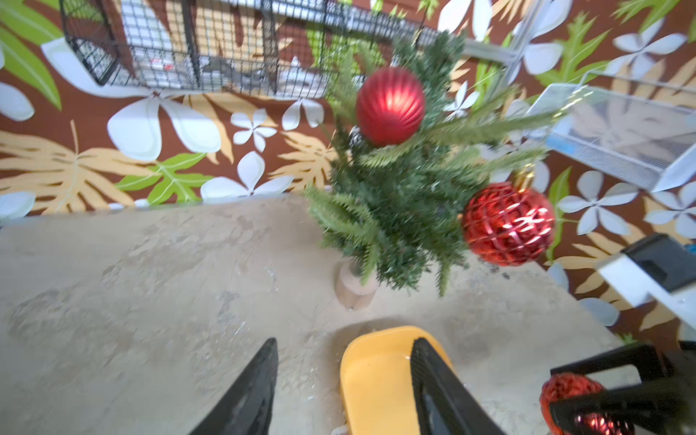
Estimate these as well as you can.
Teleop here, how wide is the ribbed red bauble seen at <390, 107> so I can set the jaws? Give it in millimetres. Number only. 54
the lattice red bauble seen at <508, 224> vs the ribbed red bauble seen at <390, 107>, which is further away ribbed red bauble
